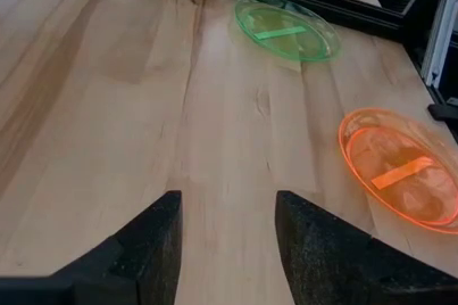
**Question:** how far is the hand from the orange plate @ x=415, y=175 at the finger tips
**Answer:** 13.5 inches

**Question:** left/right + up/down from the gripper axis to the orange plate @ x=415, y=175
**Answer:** right 8.3 inches; down 4.0 inches

